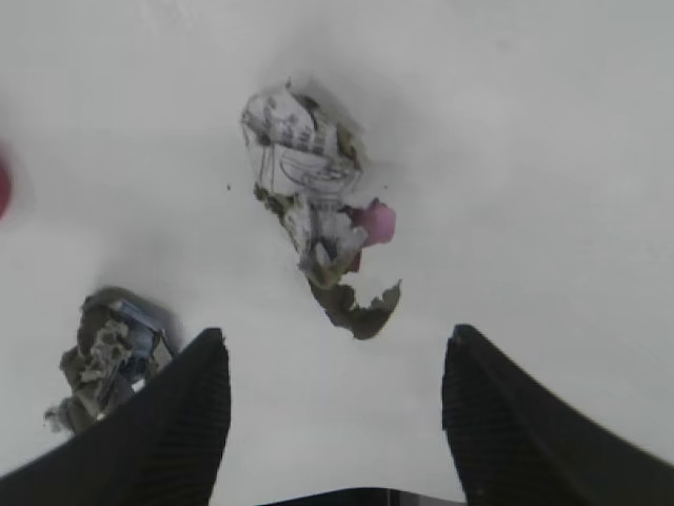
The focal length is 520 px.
[request] How far away from the viewer does the spot at pixel (363,144) sit?
[reply] 0.155 meters
[request] What's the distance from my viewpoint to the spot at pixel (130,276)?
[reply] 0.174 meters
[request] Is the spot at pixel (331,380) nearer than 0.4 meters to the camera or not? Yes or no?
[reply] yes
[request] Checking: how far is the spot at pixel (138,180) from my camera right now?
[reply] 0.160 meters
[request] In this picture, how far from the camera is the spot at pixel (416,428)?
[reply] 0.203 meters
[request] distance camera the spot at pixel (186,246)
[reply] 0.169 meters
